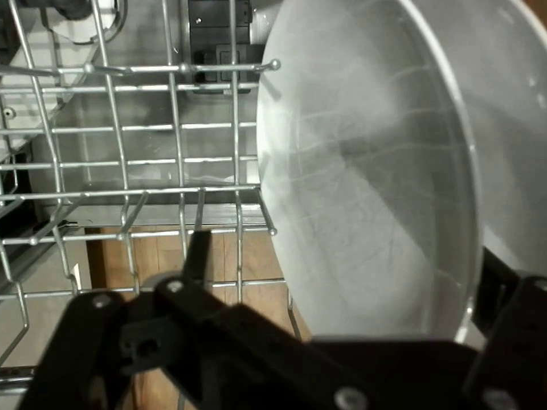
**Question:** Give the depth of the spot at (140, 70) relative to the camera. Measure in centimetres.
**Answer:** I'd estimate 26.0 centimetres.

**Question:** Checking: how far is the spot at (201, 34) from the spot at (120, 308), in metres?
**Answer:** I'd say 0.581 metres.

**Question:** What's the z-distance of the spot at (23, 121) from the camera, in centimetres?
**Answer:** It's about 30.1 centimetres away.

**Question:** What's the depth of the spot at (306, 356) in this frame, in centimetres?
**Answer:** Maybe 8.0 centimetres.

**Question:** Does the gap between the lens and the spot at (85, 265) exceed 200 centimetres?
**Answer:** No

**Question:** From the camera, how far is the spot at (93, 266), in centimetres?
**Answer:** About 88.0 centimetres from the camera.

